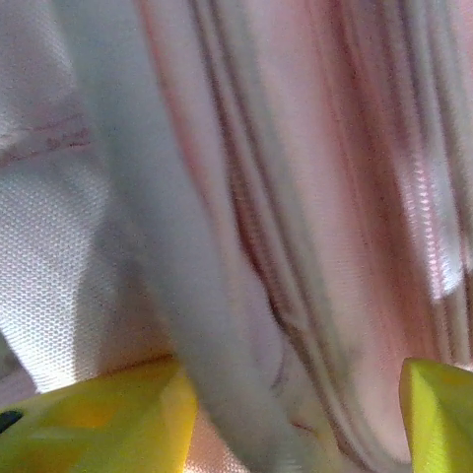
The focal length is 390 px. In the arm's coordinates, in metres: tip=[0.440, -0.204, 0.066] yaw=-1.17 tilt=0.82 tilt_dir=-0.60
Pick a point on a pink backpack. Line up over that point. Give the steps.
Pink backpack: at (353, 197)
Where the gripper would land: (298, 376)
Offset right in the image: about 0.009 m
Offset up in the image: about 0.043 m
Image right, in the arm's axes = (cos(yaw), sin(yaw)) = (cos(-1.17), sin(-1.17)) = (0.390, -0.921)
Image up, in the arm's axes = (-sin(yaw), cos(yaw)) = (0.921, 0.390)
Move = offset right * image right + offset up * image up = 0.009 * (0.390, -0.921) + 0.043 * (0.921, 0.390) = (0.043, 0.008) m
Goal = tip + move = (0.440, -0.204) + (0.043, 0.008) = (0.483, -0.196) m
Distance to move = sqrt(0.043^2 + 0.008^2) = 0.044 m
Lined up before the move (within 0.02 m)? 0.044 >= 0.02, so no
